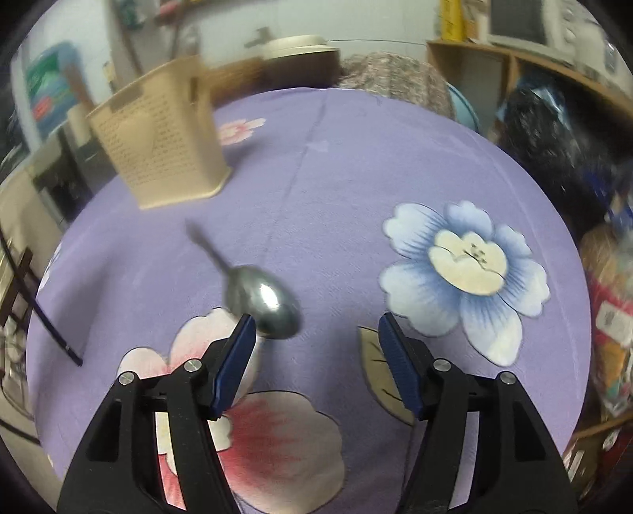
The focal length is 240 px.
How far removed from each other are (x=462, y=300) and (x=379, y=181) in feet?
0.46

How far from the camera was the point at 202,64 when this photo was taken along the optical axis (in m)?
0.17

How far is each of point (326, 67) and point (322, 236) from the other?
65.3 cm

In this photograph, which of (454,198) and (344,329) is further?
(454,198)

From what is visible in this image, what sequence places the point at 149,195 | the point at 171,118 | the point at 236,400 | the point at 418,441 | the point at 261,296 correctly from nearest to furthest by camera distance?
the point at 418,441
the point at 236,400
the point at 261,296
the point at 171,118
the point at 149,195

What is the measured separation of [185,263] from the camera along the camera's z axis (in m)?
0.18

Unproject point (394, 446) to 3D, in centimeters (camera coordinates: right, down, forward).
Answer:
(3.8, 9.4, 8.7)

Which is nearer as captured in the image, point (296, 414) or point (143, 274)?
point (296, 414)

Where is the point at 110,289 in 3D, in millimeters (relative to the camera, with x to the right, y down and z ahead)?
(-206, 34, 175)

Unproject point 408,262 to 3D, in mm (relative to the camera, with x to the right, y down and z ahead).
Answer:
(63, 5, 159)

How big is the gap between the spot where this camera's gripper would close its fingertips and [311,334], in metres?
0.01

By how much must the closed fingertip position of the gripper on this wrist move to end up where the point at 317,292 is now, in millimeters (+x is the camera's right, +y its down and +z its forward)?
(-1, -13, 24)

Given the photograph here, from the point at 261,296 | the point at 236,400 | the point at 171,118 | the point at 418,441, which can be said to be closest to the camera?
the point at 418,441

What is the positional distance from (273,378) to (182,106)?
0.23 metres

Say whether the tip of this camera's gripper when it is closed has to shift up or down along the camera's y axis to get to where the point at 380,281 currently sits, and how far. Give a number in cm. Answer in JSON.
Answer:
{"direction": "up", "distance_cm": 1.9}

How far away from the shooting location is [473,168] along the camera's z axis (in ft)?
0.74

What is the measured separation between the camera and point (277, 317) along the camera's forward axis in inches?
5.42

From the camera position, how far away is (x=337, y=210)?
0.20 metres

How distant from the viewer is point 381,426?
96 millimetres

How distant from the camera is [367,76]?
0.58 meters

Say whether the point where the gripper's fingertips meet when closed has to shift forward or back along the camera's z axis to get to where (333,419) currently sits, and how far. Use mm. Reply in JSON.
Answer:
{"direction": "back", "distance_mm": 27}

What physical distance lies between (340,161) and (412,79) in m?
0.60

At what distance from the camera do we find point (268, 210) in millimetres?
215

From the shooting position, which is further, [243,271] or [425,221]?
[425,221]

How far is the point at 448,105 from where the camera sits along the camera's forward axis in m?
0.61

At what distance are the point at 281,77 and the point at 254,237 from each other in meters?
0.65

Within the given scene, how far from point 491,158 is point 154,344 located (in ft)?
1.34
